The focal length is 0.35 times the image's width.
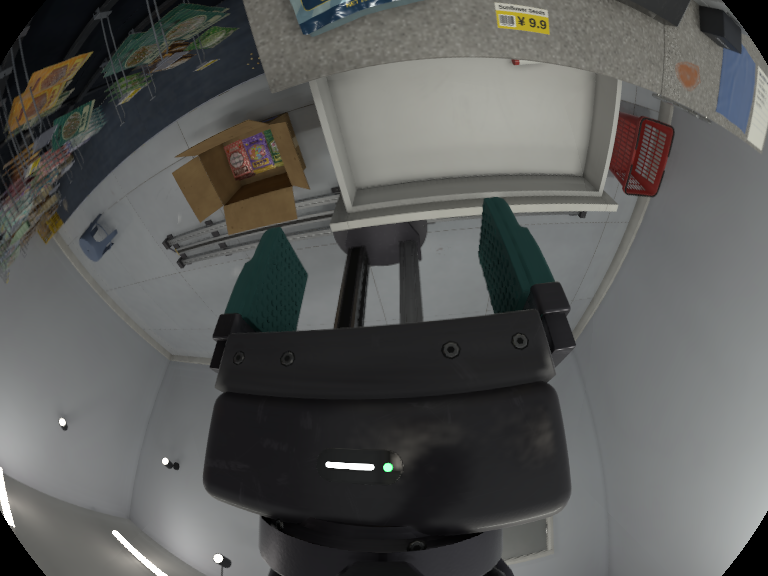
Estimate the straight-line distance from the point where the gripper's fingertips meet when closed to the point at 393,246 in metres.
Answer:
1.119

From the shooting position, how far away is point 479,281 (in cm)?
175.1

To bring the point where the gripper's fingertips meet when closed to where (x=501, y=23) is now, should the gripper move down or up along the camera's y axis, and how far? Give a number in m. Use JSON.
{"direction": "up", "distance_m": 0.288}

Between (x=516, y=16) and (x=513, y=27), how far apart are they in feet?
0.057

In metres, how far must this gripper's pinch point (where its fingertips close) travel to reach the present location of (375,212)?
0.362

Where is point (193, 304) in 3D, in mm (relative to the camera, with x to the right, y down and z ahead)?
(-1808, 157, 2093)

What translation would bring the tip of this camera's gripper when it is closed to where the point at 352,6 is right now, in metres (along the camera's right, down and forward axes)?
(-0.032, -0.261, 0.032)

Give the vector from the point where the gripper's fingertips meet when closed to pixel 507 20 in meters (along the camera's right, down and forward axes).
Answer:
(0.146, -0.292, 0.048)

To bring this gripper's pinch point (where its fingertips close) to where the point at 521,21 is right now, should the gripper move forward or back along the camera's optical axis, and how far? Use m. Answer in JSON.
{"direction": "forward", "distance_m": 0.044}

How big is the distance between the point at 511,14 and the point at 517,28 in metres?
0.020

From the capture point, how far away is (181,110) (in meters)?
0.776

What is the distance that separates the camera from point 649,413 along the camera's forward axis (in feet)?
3.308

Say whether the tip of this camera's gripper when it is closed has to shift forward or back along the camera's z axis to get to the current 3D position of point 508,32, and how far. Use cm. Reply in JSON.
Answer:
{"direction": "forward", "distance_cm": 6.0}

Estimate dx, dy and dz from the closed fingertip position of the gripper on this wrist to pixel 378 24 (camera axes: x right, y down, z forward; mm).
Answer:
(-6, -278, 72)

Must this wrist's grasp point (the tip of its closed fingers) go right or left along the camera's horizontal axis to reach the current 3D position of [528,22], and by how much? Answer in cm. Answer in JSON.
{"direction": "right", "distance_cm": 17.4}

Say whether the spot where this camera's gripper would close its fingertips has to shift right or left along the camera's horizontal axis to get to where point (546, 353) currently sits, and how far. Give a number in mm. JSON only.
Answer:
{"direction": "right", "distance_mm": 40}

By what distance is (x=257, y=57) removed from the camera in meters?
0.672

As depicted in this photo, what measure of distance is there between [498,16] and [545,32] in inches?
2.55

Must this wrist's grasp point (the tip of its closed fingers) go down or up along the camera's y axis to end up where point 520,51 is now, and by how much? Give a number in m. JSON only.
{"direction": "up", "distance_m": 0.266}

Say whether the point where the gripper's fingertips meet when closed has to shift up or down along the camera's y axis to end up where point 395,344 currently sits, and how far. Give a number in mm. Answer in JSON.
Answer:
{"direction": "down", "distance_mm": 38}
